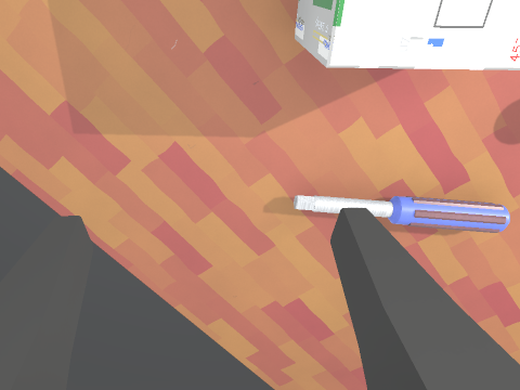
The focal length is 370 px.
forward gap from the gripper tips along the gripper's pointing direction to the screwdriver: 52mm
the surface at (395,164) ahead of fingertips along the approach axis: 73mm
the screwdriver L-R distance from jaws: right: 111mm
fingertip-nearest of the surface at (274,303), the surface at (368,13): the surface at (368,13)
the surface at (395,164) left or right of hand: right
